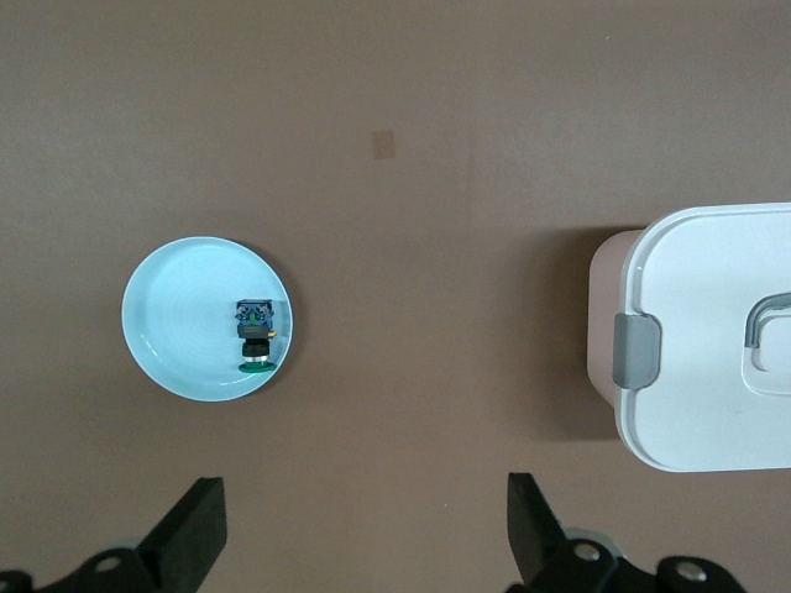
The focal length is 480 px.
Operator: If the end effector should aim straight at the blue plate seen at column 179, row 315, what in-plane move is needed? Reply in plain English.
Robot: The move is 236 mm to the left and 14 mm up.
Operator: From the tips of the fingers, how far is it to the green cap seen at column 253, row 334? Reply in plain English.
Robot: approx 378 mm
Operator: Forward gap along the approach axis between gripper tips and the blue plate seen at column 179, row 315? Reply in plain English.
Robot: 371 mm.
